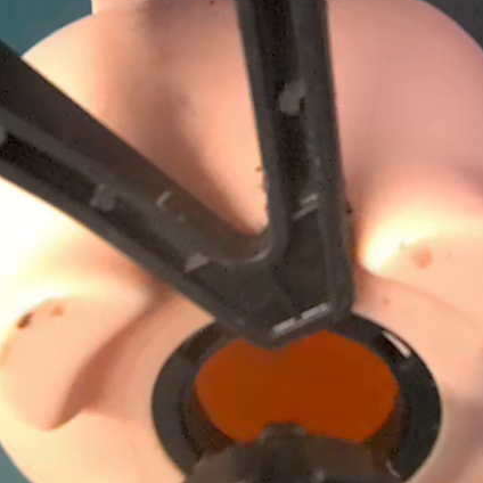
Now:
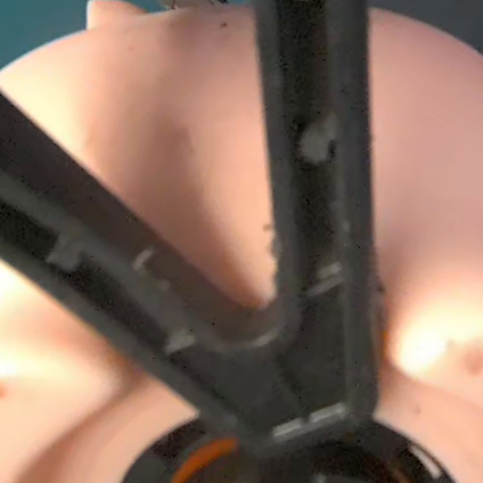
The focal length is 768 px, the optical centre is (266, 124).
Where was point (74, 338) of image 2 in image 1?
[113, 264]
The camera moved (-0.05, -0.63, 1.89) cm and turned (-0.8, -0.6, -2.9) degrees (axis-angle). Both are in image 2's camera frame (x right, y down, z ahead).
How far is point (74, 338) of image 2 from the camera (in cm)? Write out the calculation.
Match in image 1: (113, 264)
Lens distortion: small, but non-square pixels can throw off triangulation
Depth ≈ 8.7 cm
